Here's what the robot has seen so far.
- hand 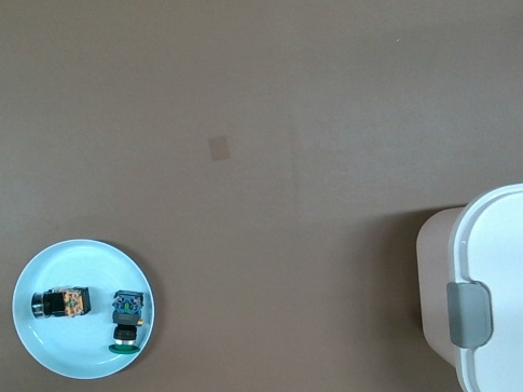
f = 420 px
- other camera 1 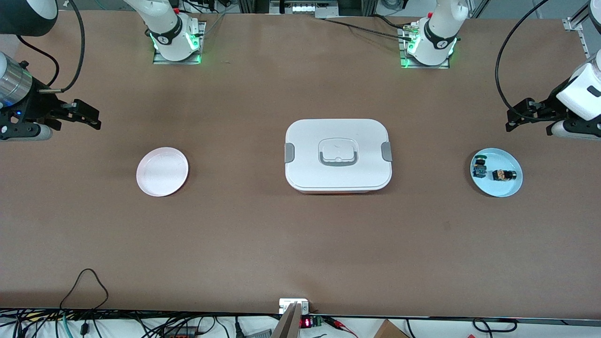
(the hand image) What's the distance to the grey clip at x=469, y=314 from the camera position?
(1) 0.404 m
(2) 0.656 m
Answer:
1
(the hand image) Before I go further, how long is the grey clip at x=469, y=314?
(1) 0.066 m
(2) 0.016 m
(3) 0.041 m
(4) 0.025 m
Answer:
1
